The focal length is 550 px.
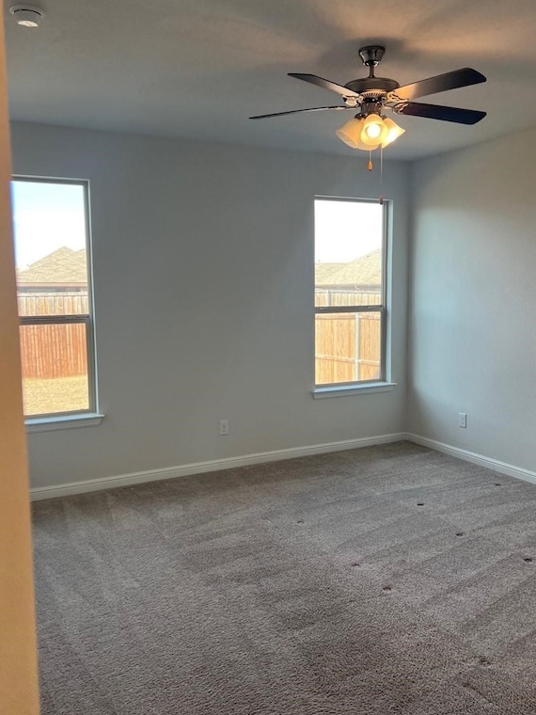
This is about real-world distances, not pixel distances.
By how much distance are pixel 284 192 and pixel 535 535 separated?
120 inches

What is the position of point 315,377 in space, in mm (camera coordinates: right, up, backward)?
(412, -174, -4811)

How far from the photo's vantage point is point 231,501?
378 cm

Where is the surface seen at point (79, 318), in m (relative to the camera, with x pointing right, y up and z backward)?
(-1.35, 0.28, -3.98)

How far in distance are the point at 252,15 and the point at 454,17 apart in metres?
0.81

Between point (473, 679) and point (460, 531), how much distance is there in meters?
1.29

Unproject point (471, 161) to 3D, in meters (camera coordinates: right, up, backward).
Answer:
(1.63, 1.57, -4.38)

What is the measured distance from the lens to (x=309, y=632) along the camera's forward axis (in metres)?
2.36

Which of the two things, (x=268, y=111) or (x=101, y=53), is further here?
(x=268, y=111)

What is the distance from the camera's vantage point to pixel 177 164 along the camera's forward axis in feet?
13.4

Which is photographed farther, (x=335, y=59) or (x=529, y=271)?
(x=529, y=271)

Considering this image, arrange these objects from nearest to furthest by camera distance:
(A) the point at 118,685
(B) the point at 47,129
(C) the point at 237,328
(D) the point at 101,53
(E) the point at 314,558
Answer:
(A) the point at 118,685 < (D) the point at 101,53 < (E) the point at 314,558 < (B) the point at 47,129 < (C) the point at 237,328

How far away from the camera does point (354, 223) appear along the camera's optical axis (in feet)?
16.1

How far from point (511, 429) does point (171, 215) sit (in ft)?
9.93

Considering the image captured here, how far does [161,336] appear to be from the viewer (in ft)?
13.7

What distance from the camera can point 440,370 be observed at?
15.9 feet

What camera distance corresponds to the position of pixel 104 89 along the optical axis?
3.00 meters

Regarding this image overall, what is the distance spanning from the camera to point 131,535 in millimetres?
3298

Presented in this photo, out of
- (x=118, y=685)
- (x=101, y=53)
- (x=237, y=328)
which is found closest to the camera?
(x=118, y=685)

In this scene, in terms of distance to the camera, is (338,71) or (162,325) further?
(162,325)

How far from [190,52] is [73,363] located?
7.64 feet

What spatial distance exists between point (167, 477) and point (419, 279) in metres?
2.78

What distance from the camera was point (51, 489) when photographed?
3898mm
